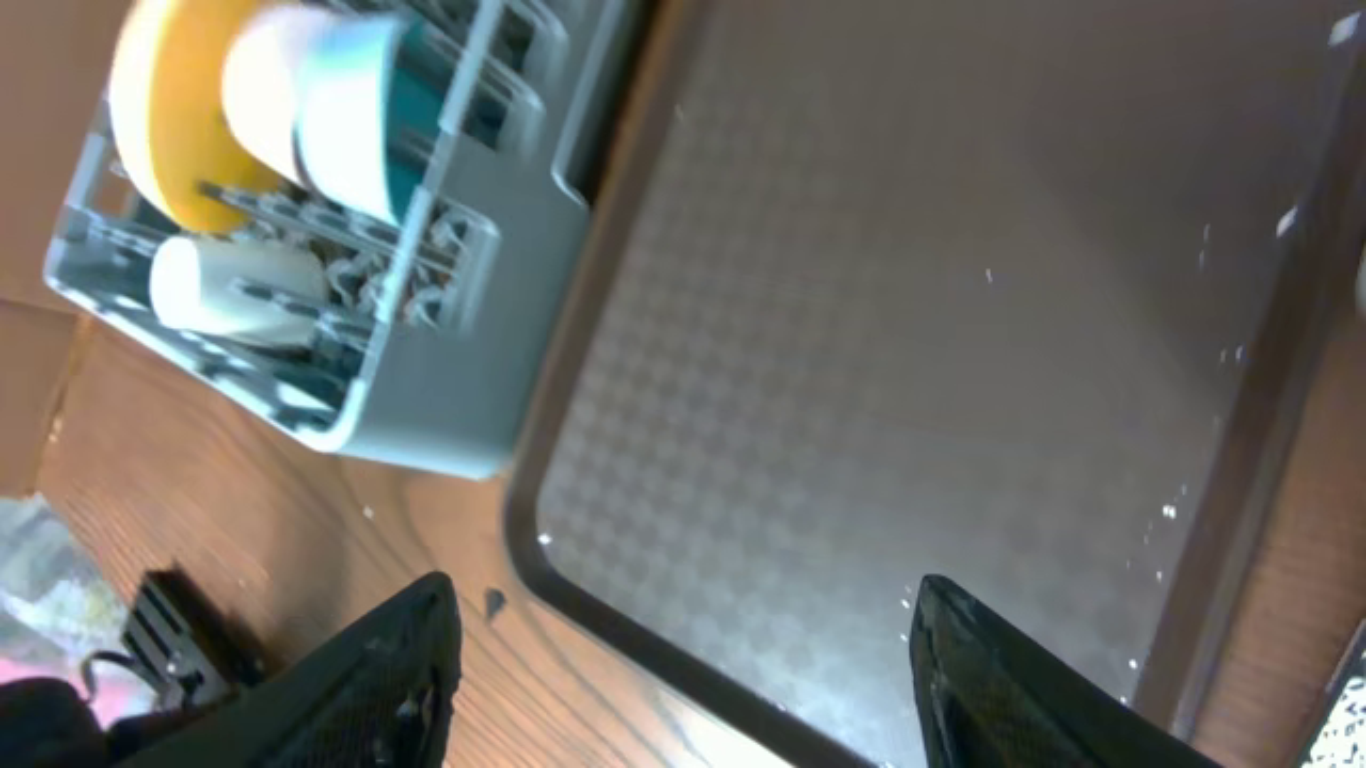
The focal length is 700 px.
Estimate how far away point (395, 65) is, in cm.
34.8
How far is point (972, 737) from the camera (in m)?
0.083
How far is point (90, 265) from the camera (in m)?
0.596
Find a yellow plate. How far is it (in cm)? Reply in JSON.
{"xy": [182, 150], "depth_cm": 41.9}
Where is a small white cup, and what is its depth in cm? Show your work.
Pixel: (201, 265)
Edges: (234, 338), (241, 244)
Apparent span = √((241 - 234)² + (338 - 244)²) = 94 px
True span ≈ 6.1 cm
Distance = focal length × true span / apparent span = 700 × 6.1 / 94 = 45.4 cm
